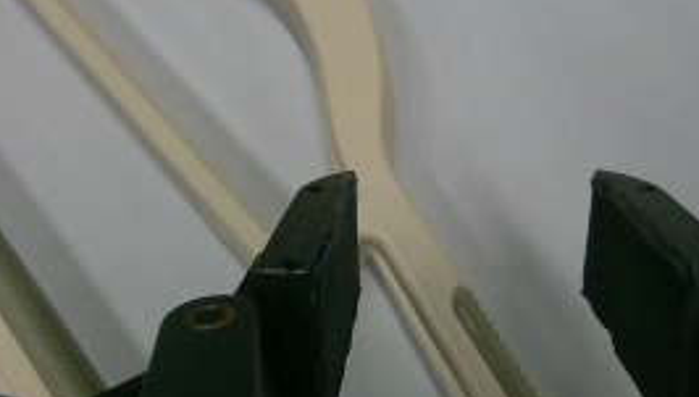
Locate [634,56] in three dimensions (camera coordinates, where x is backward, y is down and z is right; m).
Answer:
(-0.144, -0.038, 0.077)

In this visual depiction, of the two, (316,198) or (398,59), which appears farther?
(398,59)

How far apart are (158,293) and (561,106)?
0.112 metres

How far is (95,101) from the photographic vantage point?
6.71 inches

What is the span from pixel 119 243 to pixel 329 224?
0.090m

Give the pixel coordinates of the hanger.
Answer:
(342, 11)

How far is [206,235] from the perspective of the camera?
0.150 metres

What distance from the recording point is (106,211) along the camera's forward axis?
0.157 metres

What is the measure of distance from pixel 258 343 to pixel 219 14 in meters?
0.132

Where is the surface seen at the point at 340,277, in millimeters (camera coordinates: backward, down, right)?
(-85, 11, -1)

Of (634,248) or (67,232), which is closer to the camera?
(634,248)

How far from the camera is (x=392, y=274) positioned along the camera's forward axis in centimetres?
13.6

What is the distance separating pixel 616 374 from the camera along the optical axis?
12.0cm

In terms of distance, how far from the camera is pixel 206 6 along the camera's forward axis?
0.175 meters

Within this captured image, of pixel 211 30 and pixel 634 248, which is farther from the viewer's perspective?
pixel 211 30

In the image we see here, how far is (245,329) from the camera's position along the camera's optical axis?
67mm

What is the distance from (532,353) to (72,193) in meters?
0.124

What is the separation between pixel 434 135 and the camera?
0.147 m
